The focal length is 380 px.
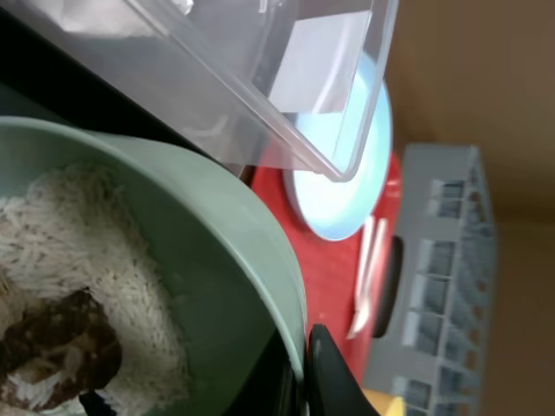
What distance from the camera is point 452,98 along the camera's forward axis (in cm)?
62.4

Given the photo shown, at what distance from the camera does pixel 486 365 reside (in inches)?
33.55

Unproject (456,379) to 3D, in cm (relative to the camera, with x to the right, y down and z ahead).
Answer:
(33.8, 32.5, 68.1)

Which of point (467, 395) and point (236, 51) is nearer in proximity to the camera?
point (236, 51)

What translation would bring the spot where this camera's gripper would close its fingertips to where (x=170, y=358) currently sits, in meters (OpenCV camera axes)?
(-0.044, 0.020, 0.041)

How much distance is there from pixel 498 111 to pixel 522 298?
0.512 metres

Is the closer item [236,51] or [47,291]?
[47,291]

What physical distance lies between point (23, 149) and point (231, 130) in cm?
16.9

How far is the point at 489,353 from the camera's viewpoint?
0.858 m

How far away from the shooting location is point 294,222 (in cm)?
34.4

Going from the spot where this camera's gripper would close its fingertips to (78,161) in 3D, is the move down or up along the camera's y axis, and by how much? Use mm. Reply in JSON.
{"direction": "up", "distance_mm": 48}

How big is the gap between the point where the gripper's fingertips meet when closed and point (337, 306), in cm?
34.7

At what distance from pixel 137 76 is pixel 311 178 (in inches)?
7.23

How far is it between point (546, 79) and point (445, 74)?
0.142 meters

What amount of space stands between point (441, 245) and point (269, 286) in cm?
48.8

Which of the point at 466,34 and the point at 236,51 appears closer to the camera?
the point at 236,51

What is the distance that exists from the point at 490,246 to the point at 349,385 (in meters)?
0.909

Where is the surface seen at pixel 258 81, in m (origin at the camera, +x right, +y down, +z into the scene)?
(-0.013, -0.093, 0.277)

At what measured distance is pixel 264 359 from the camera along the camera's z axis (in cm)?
7.3

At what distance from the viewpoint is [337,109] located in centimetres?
22.8

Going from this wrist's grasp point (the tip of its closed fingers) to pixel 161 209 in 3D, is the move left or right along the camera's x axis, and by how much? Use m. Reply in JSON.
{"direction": "left", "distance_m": 0.042}

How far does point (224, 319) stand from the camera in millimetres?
127

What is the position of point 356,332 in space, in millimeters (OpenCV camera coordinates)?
(99, 154, 459)

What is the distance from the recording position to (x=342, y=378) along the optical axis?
0.064m

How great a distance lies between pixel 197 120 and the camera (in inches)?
9.72

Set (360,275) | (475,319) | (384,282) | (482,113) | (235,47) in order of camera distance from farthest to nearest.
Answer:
(475,319), (482,113), (384,282), (360,275), (235,47)

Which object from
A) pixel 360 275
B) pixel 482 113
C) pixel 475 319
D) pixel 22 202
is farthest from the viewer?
pixel 475 319
